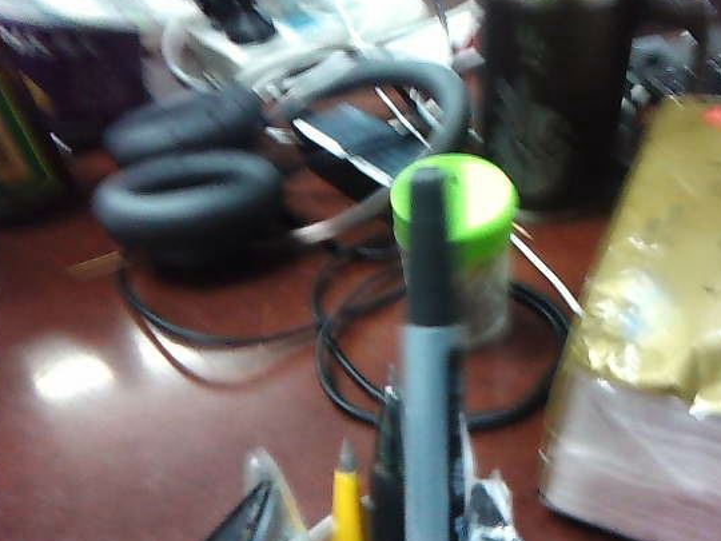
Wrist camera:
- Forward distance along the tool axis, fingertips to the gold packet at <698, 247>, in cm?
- 10.7 cm
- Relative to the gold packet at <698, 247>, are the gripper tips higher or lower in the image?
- lower
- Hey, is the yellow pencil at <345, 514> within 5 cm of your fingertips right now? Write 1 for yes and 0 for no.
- 1
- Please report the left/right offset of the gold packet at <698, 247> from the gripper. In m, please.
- right: 0.094 m
